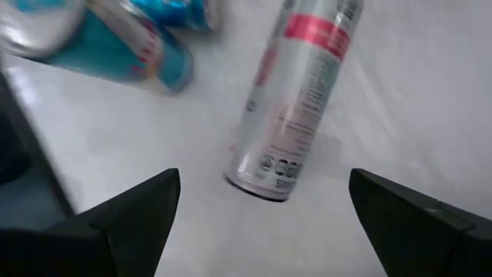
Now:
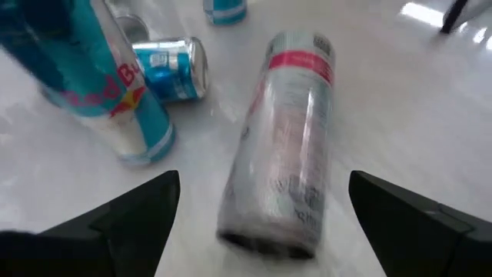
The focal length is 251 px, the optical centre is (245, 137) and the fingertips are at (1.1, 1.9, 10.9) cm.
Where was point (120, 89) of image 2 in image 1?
[142, 68]
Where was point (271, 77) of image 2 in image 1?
[283, 48]
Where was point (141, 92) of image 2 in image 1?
[160, 60]
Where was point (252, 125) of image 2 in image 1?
[258, 98]
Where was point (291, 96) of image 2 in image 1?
[296, 80]
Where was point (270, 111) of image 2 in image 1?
[275, 93]
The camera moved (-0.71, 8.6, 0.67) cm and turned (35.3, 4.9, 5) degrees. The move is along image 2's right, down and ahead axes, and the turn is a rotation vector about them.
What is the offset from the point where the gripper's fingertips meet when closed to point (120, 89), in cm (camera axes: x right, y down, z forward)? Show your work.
Match in image 1: (142, 68)
Lens distortion: small
With the camera's turn undone = (142, 68) rotated by (-35.3, -4.9, -5) degrees = (112, 240)
Shift in y = 240 − 89 = 151 px
Pixels from centre = 240 − 137 = 103 px
Depth = (focal length × move down − pixels from centre × move ahead) ÷ shift = (251 × 8.6 − 103 × 0.67) ÷ 151 = (2158.6 − 69.01) ÷ 151 = 2089.59 ÷ 151 = 13.8 cm
Right of the camera = (x − centre x) × depth ÷ focal length = (120 − 245) × 13.8 ÷ 251 = -6.9 cm
Down from the camera = (y − centre y) × depth ÷ focal length = (89 − 137) × 13.8 ÷ 251 = -2.6 cm
From the fingertips = (right, down, depth) − fingertips = (-6.9, -2.6, 13.8) − (1.1, 1.9, 10.9) = (-8.0, -4.5, 2.9) cm
Between the fingers? no
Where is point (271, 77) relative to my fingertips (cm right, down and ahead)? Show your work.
Match in image 1: (283, 48)
Lens distortion: small
With the camera's turn undone = (283, 48) rotated by (-35.3, -4.9, -5) degrees = (259, 206)
Shift in y = 206 − 77 = 129 px
Pixels from centre = 206 − 137 = 69 px
Depth = (focal length × move down − pixels from centre × move ahead) ÷ shift = (251 × 8.6 − 69 × 0.67) ÷ 129 = (2158.6 − 46.23) ÷ 129 = 2112.37 ÷ 129 = 16.4 cm
Right of the camera = (x − centre x) × depth ÷ focal length = (271 − 245) × 16.4 ÷ 251 = 1.7 cm
Down from the camera = (y − centre y) × depth ÷ focal length = (77 − 137) × 16.4 ÷ 251 = -3.9 cm
From the fingertips = (right, down, depth) − fingertips = (1.7, -3.9, 16.4) − (1.1, 1.9, 10.9) = (0.6, -5.8, 5.5) cm
Between the fingers? no
